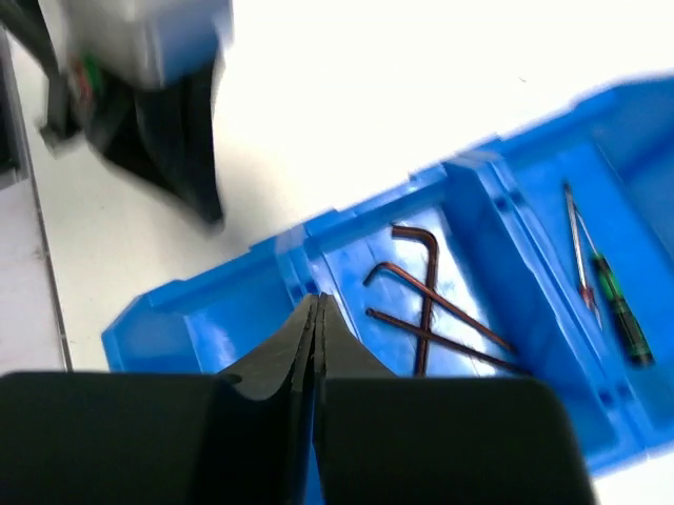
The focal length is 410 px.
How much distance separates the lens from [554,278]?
0.262 metres

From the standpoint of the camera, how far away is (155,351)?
0.336 m

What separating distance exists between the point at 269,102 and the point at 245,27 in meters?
0.102

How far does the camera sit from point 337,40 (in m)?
0.445

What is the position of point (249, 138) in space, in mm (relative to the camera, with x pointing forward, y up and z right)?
(438, 128, -94)

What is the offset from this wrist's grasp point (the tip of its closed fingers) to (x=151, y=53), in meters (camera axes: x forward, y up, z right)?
(0.011, 0.097, -0.067)

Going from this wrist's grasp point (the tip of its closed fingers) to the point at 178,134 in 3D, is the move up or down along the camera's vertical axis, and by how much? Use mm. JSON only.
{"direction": "up", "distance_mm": 80}

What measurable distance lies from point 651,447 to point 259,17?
524 millimetres

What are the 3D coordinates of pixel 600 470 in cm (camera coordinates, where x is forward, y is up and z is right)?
(23.8, -12.4, 15.4)

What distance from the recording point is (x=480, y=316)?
36.7 centimetres

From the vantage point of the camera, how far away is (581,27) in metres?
0.408

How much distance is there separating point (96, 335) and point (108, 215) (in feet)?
0.422

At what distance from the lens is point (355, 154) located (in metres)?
0.417

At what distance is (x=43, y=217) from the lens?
0.457m

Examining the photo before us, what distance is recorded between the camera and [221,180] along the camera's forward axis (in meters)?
0.434

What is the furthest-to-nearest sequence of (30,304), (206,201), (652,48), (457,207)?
(30,304) → (652,48) → (457,207) → (206,201)

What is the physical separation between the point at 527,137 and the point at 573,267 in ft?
0.400

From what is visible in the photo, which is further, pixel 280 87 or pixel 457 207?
pixel 280 87

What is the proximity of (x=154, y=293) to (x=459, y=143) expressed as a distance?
1.041 feet

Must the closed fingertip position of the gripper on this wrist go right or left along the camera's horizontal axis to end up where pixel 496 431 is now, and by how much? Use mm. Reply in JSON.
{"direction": "right", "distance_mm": 18}

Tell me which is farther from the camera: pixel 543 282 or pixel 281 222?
pixel 281 222

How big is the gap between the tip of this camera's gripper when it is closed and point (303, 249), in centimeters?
14.5

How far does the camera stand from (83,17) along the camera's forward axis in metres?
0.157

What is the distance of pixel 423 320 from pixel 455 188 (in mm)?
118

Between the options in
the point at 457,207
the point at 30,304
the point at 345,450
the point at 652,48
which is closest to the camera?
the point at 345,450

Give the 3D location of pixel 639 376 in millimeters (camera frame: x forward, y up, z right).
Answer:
(333, -96, 247)

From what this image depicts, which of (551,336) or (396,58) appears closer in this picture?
(551,336)
